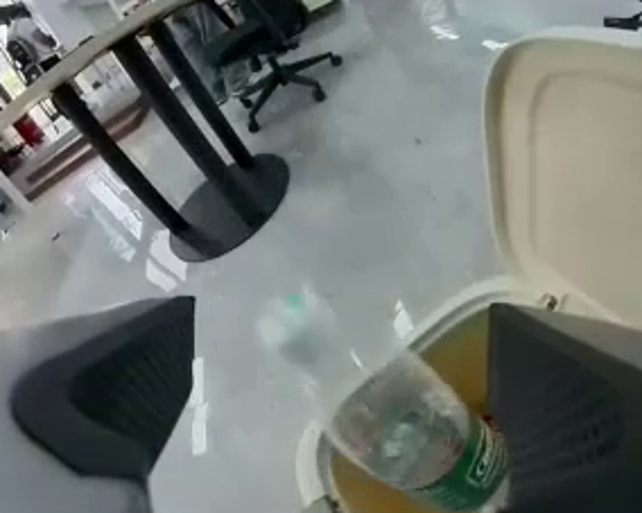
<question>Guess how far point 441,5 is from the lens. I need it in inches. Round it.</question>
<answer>67 in</answer>
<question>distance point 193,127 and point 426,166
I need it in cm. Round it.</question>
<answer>69 cm</answer>
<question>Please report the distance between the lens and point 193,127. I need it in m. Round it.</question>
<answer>0.88 m</answer>
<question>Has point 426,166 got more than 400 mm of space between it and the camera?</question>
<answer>yes</answer>
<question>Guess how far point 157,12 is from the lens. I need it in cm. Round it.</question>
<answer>52 cm</answer>
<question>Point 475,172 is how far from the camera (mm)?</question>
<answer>859 mm</answer>
